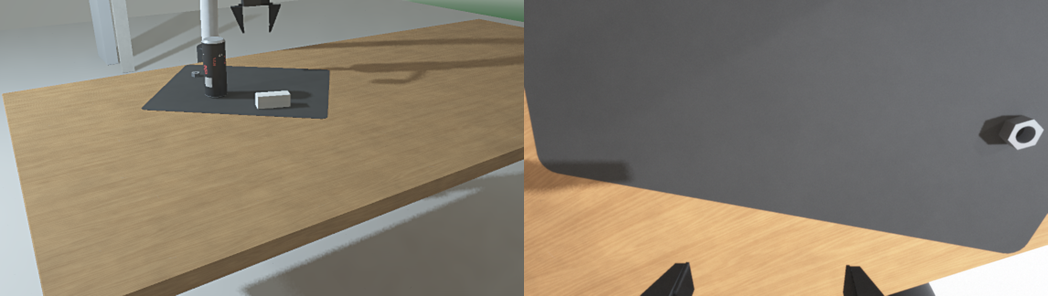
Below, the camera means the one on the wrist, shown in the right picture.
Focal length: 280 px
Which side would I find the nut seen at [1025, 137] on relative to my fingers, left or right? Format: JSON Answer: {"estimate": "right"}
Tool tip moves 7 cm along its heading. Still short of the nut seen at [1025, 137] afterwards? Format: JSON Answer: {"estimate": true}
